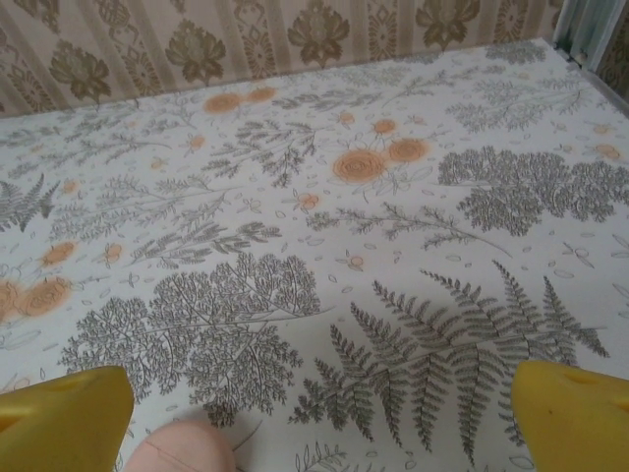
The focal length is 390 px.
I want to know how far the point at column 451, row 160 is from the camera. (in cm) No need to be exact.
29 centimeters
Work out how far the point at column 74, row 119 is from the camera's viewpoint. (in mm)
420 millimeters
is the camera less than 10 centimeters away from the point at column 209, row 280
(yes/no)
No
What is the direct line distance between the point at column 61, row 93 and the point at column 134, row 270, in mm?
339 millimeters
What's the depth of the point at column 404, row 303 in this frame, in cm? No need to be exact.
22 centimeters
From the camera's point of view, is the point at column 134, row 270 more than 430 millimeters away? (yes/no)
No
